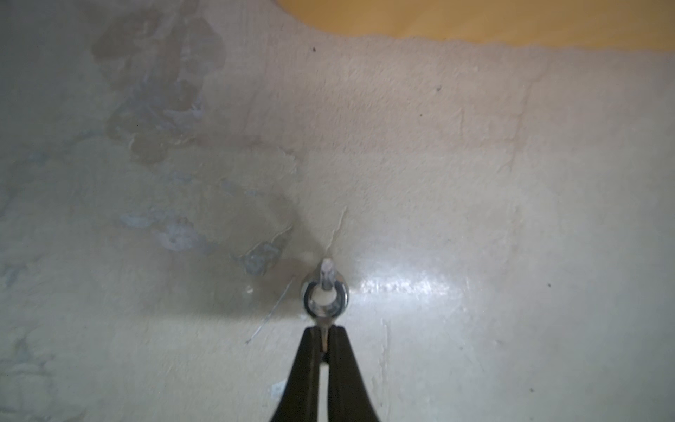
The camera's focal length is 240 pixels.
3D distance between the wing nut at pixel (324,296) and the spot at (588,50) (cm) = 14.9
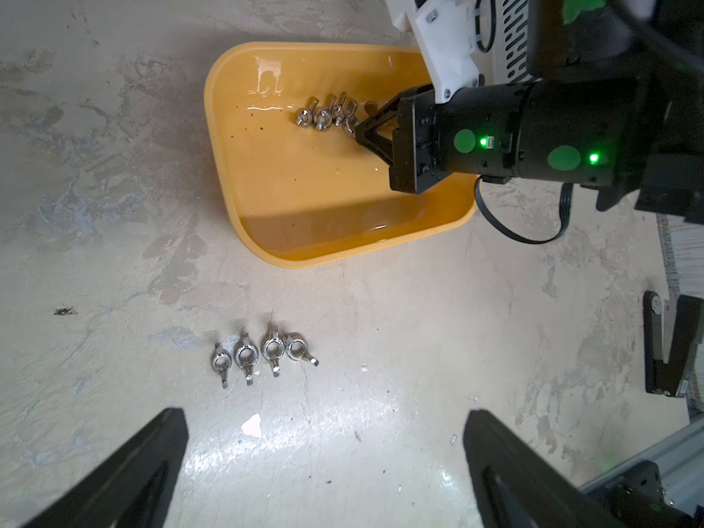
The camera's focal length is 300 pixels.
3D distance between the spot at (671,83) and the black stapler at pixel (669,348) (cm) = 56.9
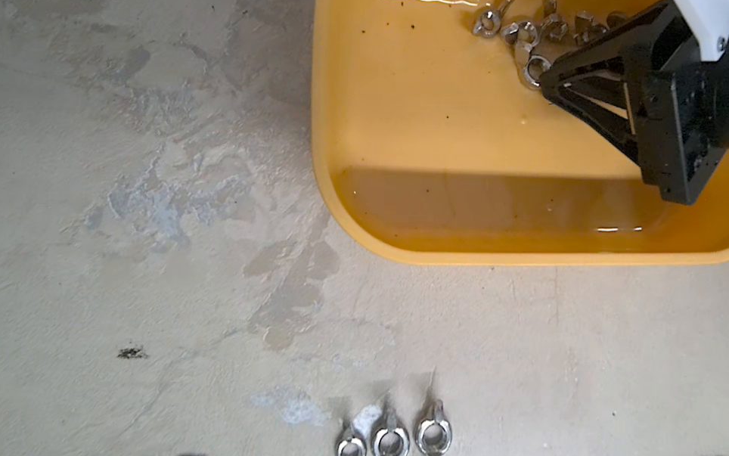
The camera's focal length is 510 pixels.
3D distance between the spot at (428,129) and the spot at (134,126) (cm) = 15.2
